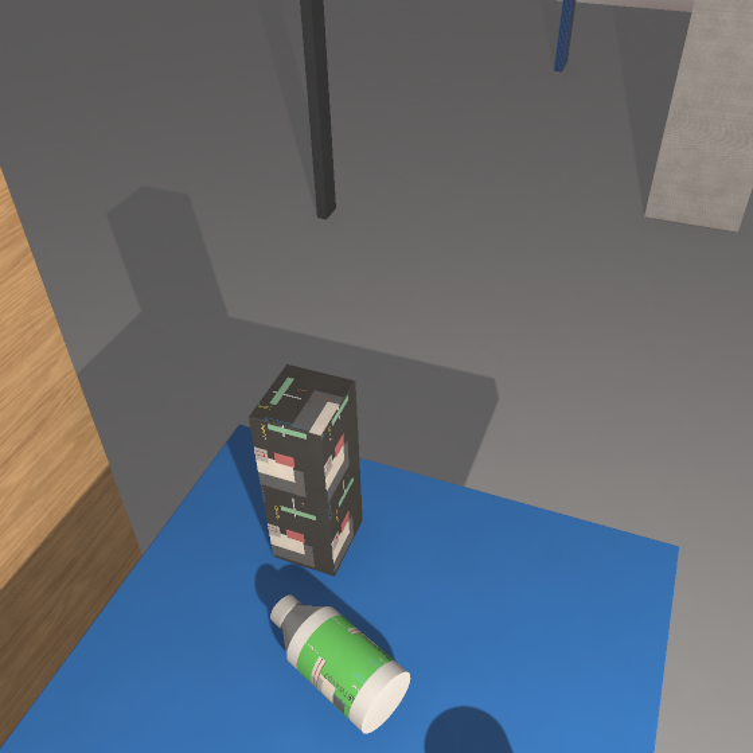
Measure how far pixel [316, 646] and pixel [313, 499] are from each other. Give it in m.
Approximately 0.13 metres

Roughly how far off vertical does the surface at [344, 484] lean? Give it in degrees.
Approximately 0 deg

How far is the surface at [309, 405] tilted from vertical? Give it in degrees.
Approximately 90 deg

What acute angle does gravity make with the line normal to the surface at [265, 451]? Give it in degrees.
Approximately 90 deg

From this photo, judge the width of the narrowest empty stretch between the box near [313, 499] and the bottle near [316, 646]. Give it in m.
Approximately 0.06 metres

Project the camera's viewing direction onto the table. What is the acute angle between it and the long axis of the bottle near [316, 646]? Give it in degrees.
Approximately 46 deg

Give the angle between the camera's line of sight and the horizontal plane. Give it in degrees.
Approximately 41 deg

